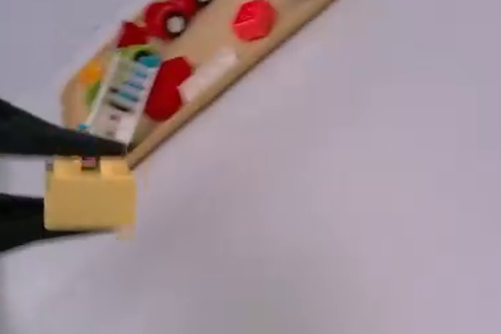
**Question:** Does a 10 mm opening suffice to grasp the paler yellow block near <92, 194> across its width?
**Answer:** No.

